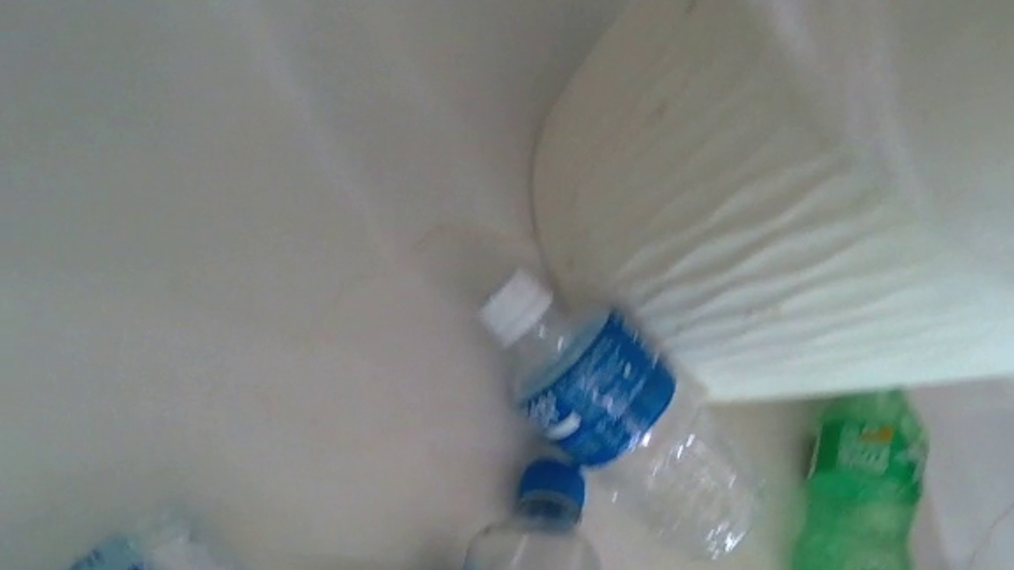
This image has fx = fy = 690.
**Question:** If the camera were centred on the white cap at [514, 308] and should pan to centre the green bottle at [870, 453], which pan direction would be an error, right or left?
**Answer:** left

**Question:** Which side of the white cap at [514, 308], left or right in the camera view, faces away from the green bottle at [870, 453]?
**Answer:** left

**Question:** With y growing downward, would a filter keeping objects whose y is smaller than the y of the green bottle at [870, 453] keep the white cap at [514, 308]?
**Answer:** yes

